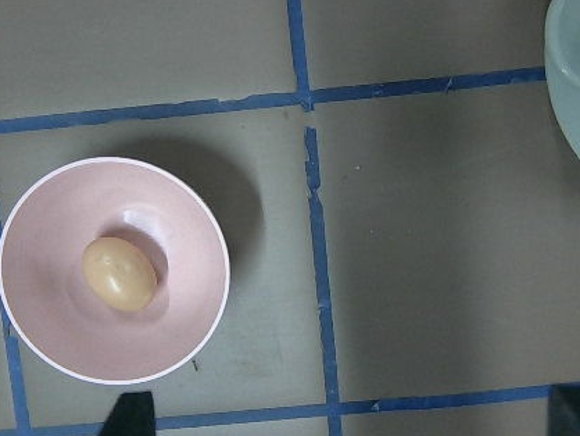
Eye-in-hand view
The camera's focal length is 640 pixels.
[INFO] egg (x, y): (120, 274)
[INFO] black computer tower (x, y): Not in view
